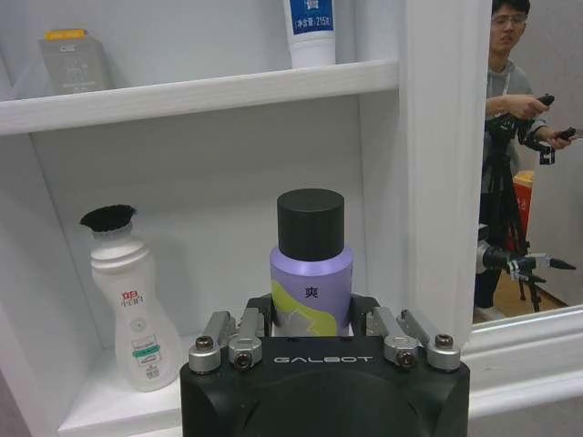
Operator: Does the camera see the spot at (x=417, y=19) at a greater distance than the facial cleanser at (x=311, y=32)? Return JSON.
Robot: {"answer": false}
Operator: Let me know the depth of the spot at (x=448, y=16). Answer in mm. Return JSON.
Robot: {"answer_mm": 191}
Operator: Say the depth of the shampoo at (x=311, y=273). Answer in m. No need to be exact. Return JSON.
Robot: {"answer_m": 0.18}
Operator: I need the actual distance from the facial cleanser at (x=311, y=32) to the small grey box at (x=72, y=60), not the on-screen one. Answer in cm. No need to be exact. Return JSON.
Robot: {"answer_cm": 16}
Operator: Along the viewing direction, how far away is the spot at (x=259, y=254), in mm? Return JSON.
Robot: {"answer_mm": 340}
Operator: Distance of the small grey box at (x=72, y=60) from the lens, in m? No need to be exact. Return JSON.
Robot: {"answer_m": 0.24}
